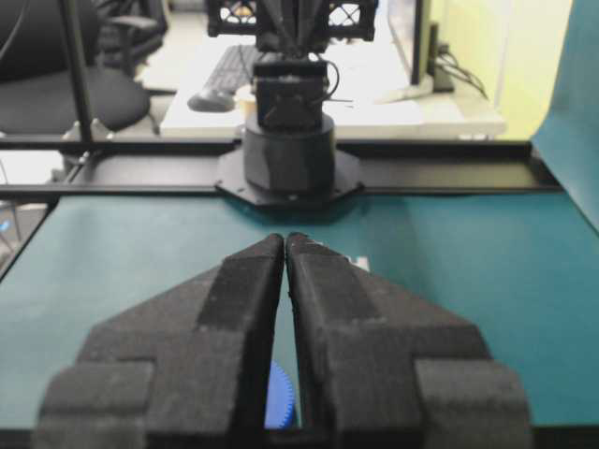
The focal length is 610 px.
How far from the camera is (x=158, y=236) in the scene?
694 mm

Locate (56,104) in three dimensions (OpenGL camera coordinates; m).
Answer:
(-0.741, 0.400, -1.883)

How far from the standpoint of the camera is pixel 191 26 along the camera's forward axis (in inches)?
165.37

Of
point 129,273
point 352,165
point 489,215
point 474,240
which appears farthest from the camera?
point 352,165

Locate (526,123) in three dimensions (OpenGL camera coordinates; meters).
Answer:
(0.775, 0.371, -2.046)

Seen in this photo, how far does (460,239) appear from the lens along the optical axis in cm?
68.0

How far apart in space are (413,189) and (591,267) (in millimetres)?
232

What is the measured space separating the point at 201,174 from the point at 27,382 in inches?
15.88

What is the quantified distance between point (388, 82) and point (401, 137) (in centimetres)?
20.9

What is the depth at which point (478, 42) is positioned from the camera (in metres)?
2.415

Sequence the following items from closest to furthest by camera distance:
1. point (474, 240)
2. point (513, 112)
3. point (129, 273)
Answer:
point (129, 273) → point (474, 240) → point (513, 112)

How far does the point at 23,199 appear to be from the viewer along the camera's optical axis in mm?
772

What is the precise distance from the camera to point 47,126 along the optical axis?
172.2 cm

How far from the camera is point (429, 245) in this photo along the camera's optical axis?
0.669 meters

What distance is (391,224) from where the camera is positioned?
709mm

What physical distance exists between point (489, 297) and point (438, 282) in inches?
2.01

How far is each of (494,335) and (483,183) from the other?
30.5 centimetres

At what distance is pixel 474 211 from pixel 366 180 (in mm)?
146

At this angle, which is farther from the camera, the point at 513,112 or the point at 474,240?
the point at 513,112

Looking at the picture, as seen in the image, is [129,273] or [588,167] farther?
[588,167]

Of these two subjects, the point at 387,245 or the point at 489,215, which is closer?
the point at 387,245

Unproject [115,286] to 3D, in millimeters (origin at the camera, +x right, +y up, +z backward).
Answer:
(-181, -54, -610)

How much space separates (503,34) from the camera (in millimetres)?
2163
